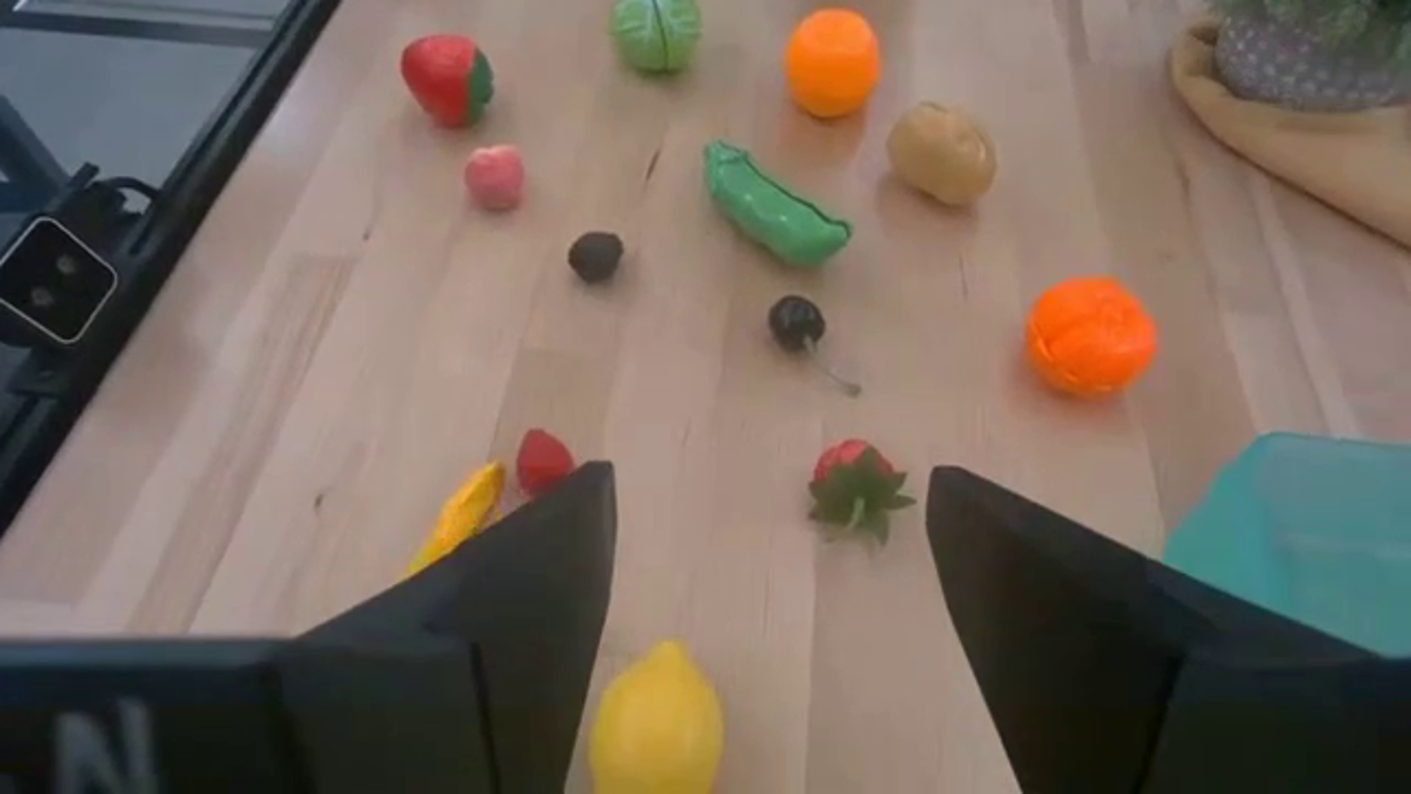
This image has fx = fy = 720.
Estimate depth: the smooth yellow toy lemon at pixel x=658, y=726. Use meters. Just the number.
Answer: 0.213
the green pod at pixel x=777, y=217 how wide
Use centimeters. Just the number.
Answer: 2.7
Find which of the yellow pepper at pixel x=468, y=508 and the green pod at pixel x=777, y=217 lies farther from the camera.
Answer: green pod
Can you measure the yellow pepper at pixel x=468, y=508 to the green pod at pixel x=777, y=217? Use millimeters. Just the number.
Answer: 190
